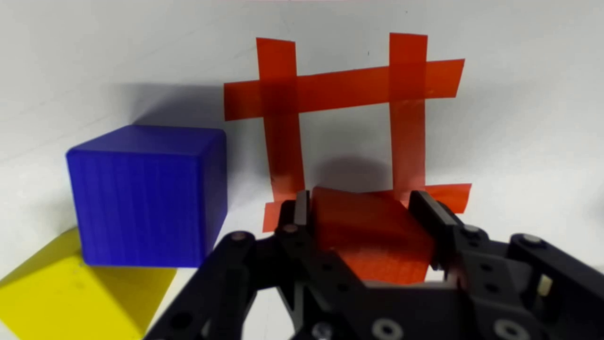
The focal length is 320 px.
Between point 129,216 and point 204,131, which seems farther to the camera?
point 204,131

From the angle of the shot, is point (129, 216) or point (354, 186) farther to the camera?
point (354, 186)

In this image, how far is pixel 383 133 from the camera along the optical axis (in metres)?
0.169

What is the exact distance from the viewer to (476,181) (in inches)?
7.08

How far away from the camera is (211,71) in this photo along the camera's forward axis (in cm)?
15.6

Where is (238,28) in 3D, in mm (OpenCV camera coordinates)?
(-28, -66, 151)

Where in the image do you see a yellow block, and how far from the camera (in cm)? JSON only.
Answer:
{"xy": [56, 293], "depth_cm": 13.5}

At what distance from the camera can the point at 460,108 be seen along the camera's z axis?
0.166 meters

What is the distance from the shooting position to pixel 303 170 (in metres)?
0.175

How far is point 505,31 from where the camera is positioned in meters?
0.155

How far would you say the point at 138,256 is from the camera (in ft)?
0.430

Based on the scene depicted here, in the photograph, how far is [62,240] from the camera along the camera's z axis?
0.164 metres

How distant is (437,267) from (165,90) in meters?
0.149

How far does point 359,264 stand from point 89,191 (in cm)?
11.0

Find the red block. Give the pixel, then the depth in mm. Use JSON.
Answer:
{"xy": [370, 232], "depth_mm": 134}

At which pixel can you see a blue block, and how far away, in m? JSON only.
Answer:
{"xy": [141, 198], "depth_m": 0.123}

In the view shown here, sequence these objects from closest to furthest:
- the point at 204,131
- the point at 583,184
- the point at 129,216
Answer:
the point at 129,216
the point at 204,131
the point at 583,184

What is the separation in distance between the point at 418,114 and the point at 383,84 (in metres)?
0.024

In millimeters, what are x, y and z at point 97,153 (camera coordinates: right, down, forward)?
(-73, -6, 118)

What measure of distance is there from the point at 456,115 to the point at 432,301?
0.375 feet
